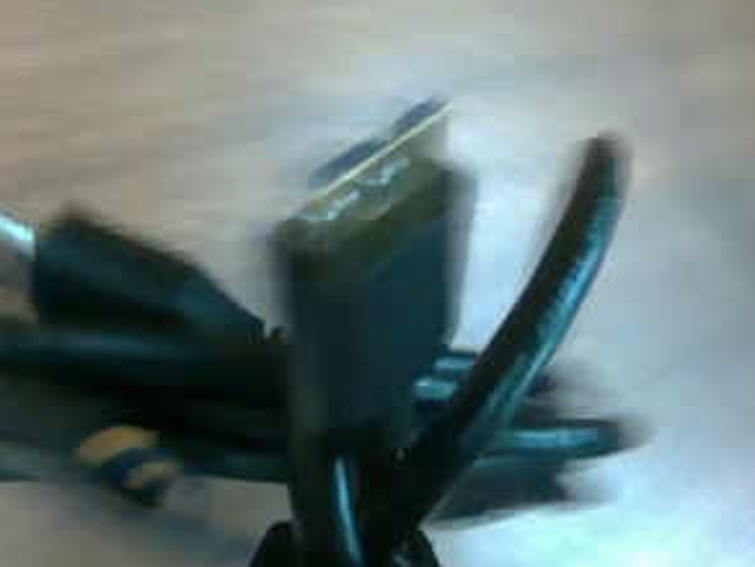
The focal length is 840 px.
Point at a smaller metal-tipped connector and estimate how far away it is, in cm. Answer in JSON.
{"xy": [6, 231], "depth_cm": 20.4}
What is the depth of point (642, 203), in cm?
34.0
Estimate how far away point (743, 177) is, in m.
0.38
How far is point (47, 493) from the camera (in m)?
0.21
